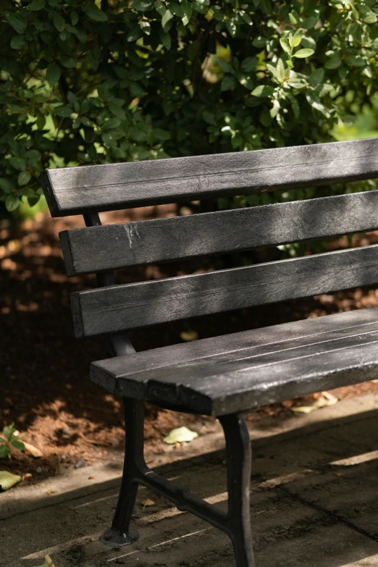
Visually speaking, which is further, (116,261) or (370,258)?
(370,258)

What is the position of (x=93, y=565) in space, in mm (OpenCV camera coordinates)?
(-272, 806, 3956)

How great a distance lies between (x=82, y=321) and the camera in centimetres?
394

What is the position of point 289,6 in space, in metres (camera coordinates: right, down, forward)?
(0.38, -1.05, 5.25)

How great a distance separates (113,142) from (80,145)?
35cm

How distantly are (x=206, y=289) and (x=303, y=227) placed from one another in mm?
527

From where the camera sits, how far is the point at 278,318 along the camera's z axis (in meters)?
7.15

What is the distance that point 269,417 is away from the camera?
5850 mm

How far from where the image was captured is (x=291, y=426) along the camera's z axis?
18.6ft

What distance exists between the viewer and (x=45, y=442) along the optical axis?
535 centimetres

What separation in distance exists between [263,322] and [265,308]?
0.87 ft

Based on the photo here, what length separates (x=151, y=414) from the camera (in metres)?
5.84

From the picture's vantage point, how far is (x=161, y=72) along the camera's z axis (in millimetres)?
5648

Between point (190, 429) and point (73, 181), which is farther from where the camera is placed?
point (190, 429)

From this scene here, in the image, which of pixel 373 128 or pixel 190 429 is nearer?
pixel 190 429

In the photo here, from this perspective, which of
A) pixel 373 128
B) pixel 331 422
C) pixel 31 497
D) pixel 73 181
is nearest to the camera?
pixel 73 181

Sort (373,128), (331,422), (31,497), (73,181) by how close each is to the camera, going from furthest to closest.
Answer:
(373,128)
(331,422)
(31,497)
(73,181)

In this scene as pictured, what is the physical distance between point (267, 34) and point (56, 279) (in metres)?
2.92

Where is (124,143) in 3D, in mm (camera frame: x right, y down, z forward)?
(-243, -533, 5266)

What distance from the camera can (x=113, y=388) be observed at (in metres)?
3.55

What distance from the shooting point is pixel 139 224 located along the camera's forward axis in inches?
165

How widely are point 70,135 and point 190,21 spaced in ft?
2.86

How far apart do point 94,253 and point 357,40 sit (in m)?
1.68
